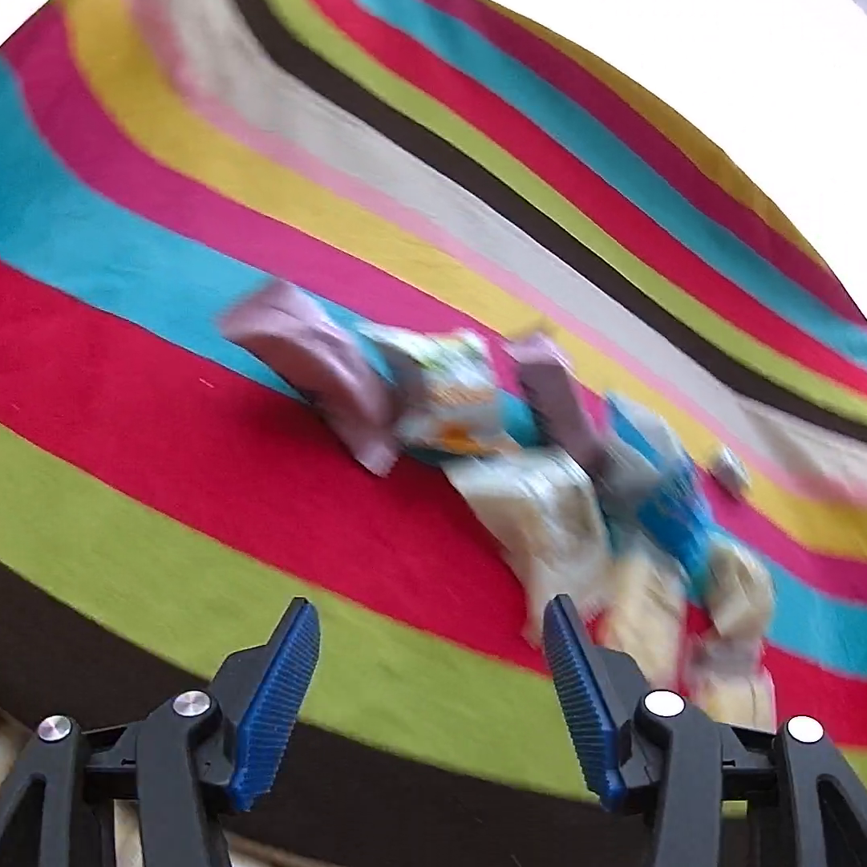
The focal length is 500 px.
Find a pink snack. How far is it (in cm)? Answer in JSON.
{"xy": [278, 322], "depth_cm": 16.9}
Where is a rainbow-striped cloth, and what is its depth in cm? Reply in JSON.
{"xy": [78, 489], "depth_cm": 13.8}
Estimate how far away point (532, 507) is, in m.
0.189
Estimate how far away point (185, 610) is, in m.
0.140
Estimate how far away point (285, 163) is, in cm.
25.5
